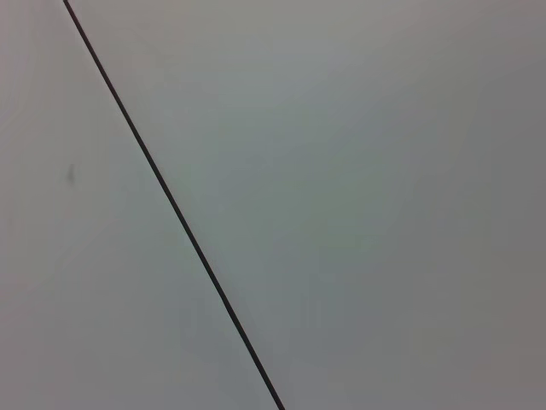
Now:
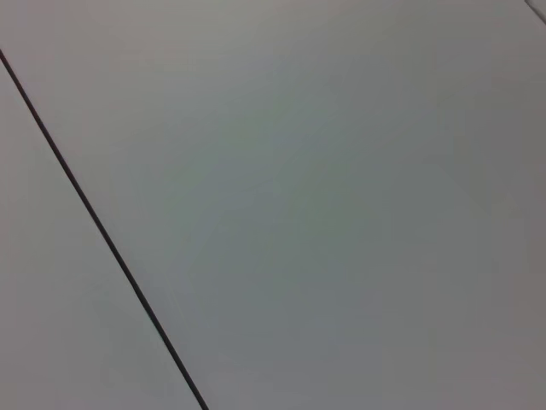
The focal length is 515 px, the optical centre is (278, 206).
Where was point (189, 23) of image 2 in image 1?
[281, 43]
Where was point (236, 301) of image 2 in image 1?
[323, 319]
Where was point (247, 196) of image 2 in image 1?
[335, 214]
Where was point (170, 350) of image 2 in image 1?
[257, 365]
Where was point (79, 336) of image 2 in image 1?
[172, 346]
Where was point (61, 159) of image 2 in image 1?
[158, 174]
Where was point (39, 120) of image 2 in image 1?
[139, 137]
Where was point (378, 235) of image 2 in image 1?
[471, 258]
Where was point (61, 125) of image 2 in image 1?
[159, 141]
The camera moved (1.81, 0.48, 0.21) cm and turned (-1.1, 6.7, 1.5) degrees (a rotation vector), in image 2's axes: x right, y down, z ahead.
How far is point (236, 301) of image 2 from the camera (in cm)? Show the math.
In image 1: (323, 319)
Lens distortion: small
Corrected for the turn = (323, 319) rotated by (1.1, -6.7, -1.5) degrees = (265, 308)
Disparity in x = 265 - 236 = 29 px
Pixels from centre = 265 - 278 = -13 px
Depth = (focal length * move right - pixels from centre * move ahead) / disparity = (515 * 1.81 - (-13) * 0.21) / 29 = (932.15 - (-2.73)) / 29 = 934.88 / 29 = 32.2 cm
